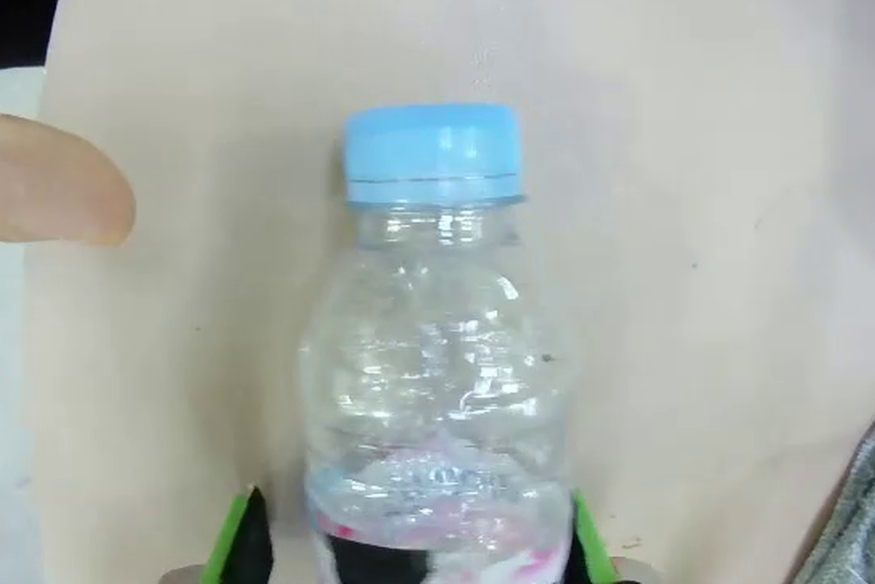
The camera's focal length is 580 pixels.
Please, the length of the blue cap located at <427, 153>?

Somewhere around 33 mm.

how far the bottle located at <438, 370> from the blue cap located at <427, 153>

Estimated: 38 mm.

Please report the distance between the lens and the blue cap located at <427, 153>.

Maybe 95 mm.

